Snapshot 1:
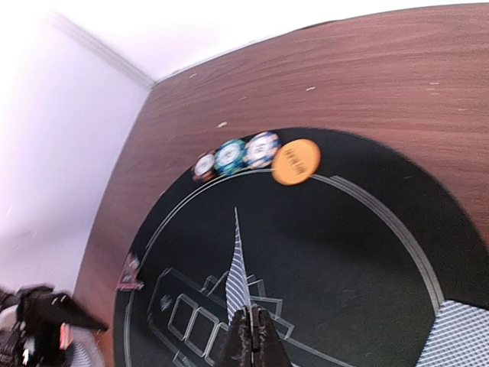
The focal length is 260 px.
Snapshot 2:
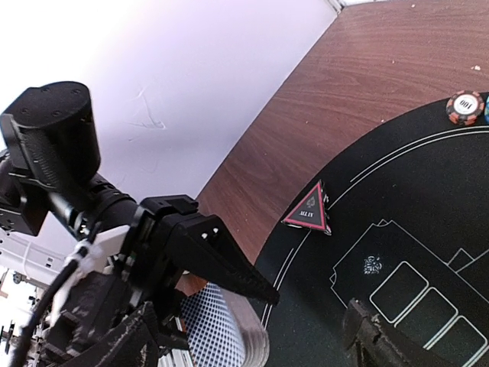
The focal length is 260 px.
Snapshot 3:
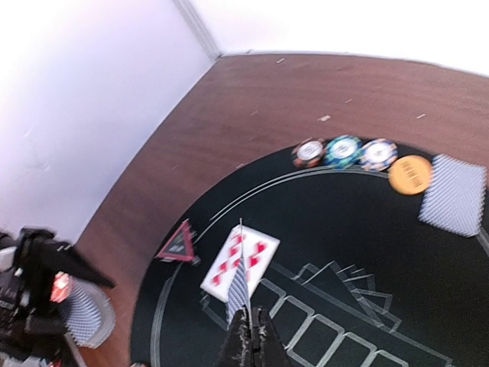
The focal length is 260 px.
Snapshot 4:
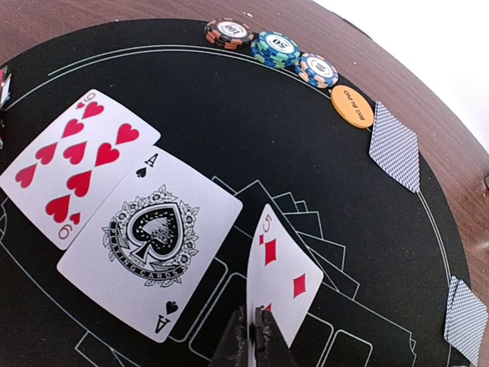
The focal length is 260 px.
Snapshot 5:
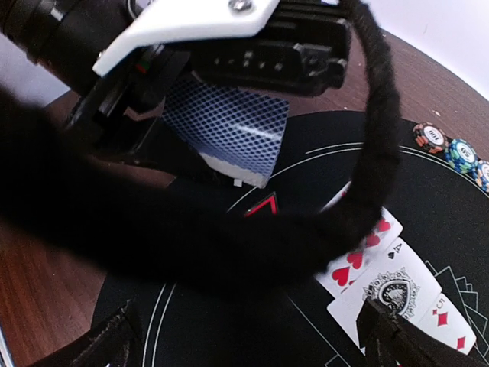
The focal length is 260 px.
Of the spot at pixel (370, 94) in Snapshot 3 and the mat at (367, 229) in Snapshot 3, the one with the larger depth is the spot at pixel (370, 94) in Snapshot 3.
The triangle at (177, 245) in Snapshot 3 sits 12.7 inches from the camera.
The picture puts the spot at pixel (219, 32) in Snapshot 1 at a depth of 17.6 inches.
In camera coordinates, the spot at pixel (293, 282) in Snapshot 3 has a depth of 9.8 inches.
